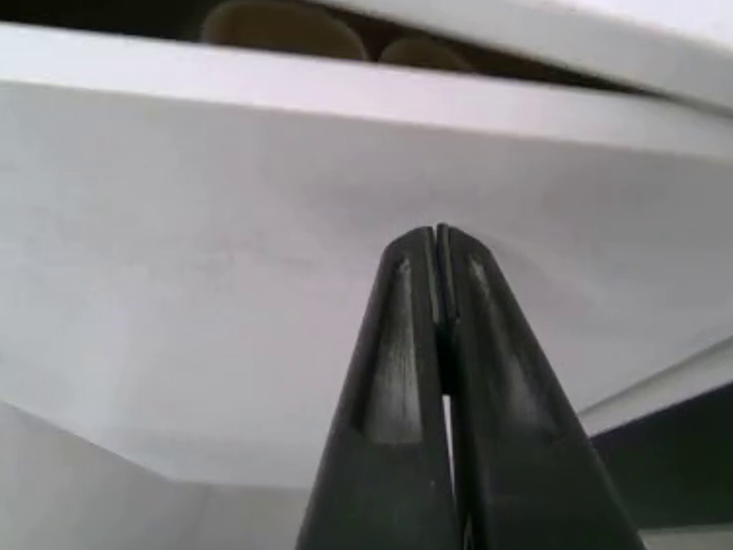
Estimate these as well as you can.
Relative to the camera, the spot at 139,188 sits at a depth of 6.0 inches.
The distance from the camera to the spot at 0,182 is 6.3 inches.
Measured point to point, the spot at 59,162 and the spot at 117,476 are 34.5 inches apart.
Looking through the camera, the spot at 334,137 is about 4.9 inches away.
From the look of it, the spot at 117,476 is 36.0 inches from the camera.
Between the spot at 225,256 and the spot at 71,180, the object deeper in the scene is the spot at 225,256.
The spot at 139,188 and the spot at 334,137 are 2.1 inches apart.
The distance between the lens and the spot at 59,162 is 5.8 inches.
